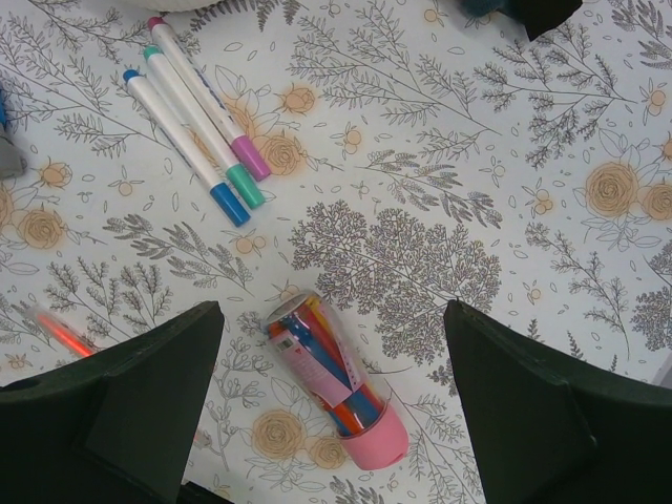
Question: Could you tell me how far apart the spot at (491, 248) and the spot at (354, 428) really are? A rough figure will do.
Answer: Approximately 16cm

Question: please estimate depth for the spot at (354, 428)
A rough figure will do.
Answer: Approximately 27cm

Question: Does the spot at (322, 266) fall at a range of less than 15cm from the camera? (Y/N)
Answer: N

